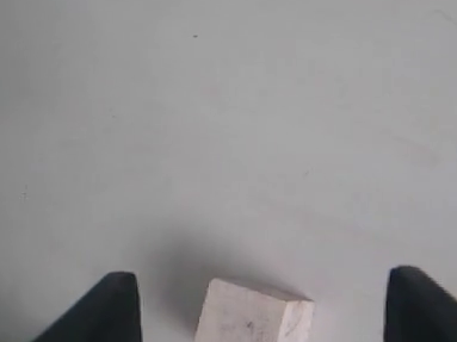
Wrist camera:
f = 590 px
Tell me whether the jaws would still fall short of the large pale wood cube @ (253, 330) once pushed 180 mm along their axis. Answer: No
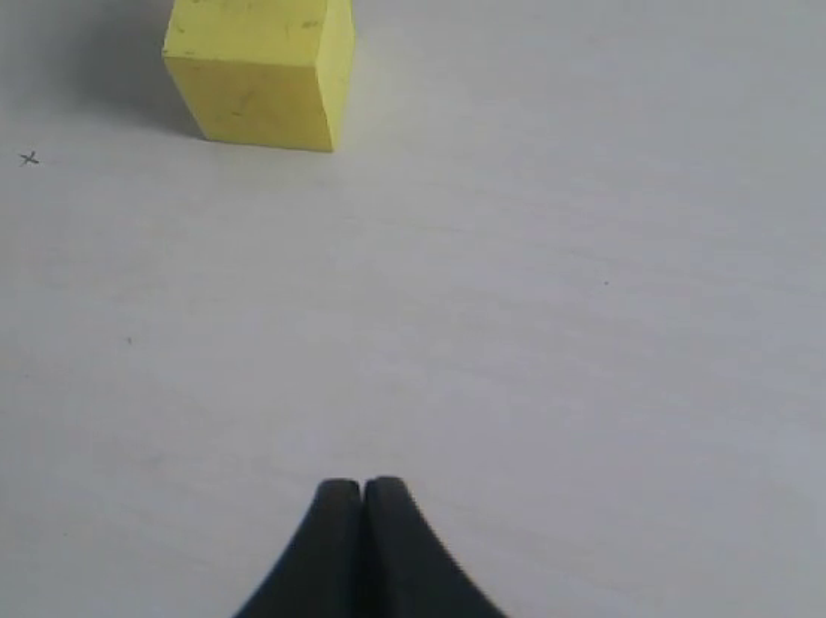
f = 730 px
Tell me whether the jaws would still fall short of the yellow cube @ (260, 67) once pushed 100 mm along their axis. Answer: Yes
